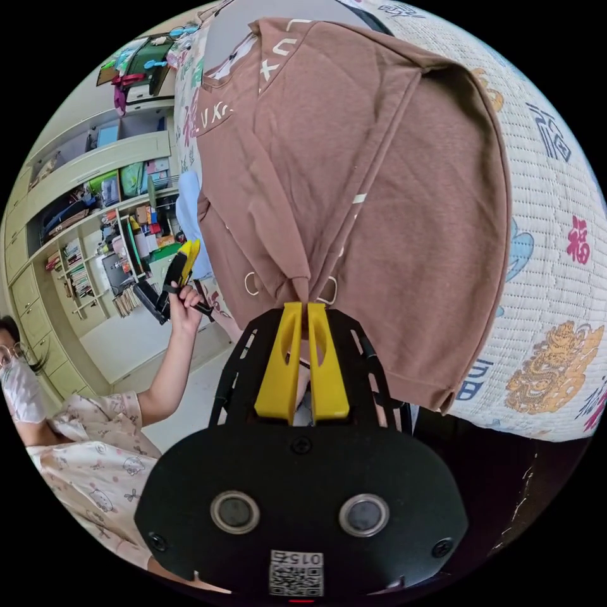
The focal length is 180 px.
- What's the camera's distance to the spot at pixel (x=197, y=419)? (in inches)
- roughly 76.3 in
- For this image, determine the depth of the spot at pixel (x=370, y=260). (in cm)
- roughly 26.5 cm
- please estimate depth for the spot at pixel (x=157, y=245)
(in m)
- roughly 2.392 m
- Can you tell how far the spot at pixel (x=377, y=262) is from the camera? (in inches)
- roughly 10.3 in
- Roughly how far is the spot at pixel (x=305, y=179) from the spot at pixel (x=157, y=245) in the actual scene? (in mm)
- roughly 3481 mm
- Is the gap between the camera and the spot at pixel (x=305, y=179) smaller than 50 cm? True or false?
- true
